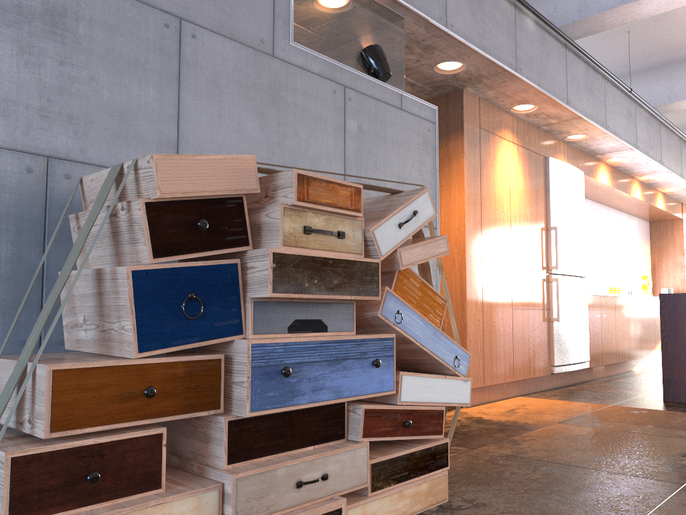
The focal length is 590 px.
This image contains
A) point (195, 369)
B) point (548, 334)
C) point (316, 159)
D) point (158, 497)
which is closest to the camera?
point (158, 497)

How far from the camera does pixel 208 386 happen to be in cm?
174

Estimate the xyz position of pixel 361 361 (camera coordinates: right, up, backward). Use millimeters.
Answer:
(-24, -327, -2145)

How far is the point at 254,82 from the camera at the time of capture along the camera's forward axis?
9.14ft

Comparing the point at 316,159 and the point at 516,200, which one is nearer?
the point at 316,159

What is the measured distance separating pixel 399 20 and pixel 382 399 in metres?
2.60

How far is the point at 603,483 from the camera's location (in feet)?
8.95

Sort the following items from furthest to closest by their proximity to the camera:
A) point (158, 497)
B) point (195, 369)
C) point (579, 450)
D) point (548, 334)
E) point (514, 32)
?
point (548, 334), point (514, 32), point (579, 450), point (195, 369), point (158, 497)

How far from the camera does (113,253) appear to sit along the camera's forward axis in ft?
5.73

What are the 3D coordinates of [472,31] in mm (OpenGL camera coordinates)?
(758, 1739, -4316)

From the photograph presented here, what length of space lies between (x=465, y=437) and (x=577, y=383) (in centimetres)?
338

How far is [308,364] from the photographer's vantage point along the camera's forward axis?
1.95m

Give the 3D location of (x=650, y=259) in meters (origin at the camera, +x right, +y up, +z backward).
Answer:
(5.07, 0.19, -10.64)

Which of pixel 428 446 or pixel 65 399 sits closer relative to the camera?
pixel 65 399

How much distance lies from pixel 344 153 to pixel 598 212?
262 inches

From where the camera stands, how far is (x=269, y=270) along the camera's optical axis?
1.80m

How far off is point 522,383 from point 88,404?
15.9ft

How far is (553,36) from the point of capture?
5.40 meters

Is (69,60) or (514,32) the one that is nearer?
(69,60)

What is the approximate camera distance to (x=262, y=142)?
280 centimetres

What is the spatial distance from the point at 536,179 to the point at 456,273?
1716 mm

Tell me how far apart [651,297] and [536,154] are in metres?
3.92

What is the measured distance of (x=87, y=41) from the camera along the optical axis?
2.21 metres
